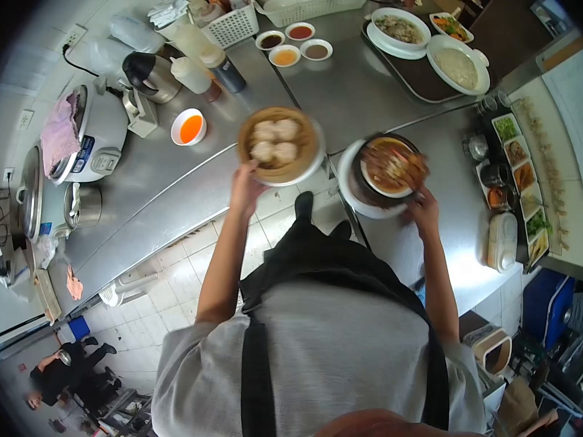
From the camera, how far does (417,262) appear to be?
0.495 m

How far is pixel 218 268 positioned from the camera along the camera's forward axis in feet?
1.327

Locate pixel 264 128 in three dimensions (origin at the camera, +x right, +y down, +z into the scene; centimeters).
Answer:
(-5.7, -18.8, 44.1)

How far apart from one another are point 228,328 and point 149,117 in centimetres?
66.6

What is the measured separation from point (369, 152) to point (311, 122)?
0.483 ft

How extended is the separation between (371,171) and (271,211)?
3.322 ft

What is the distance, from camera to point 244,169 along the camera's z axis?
0.433m

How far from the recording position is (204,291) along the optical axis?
394 mm

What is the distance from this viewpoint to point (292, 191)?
133.0cm

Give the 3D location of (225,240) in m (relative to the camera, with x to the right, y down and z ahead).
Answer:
(-0.129, 0.042, 0.421)

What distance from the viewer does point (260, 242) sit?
139.4cm

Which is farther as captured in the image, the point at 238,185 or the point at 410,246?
the point at 410,246

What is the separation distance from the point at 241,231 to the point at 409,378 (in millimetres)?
379

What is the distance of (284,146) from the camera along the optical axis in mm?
434

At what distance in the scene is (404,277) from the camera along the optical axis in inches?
19.62

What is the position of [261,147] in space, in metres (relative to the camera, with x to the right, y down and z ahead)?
(-0.061, -0.145, 0.442)

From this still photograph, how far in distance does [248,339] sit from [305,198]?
1.118m

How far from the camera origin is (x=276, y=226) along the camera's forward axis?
1.372 m

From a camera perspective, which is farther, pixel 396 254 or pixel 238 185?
pixel 396 254

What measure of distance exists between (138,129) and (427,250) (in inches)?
33.96
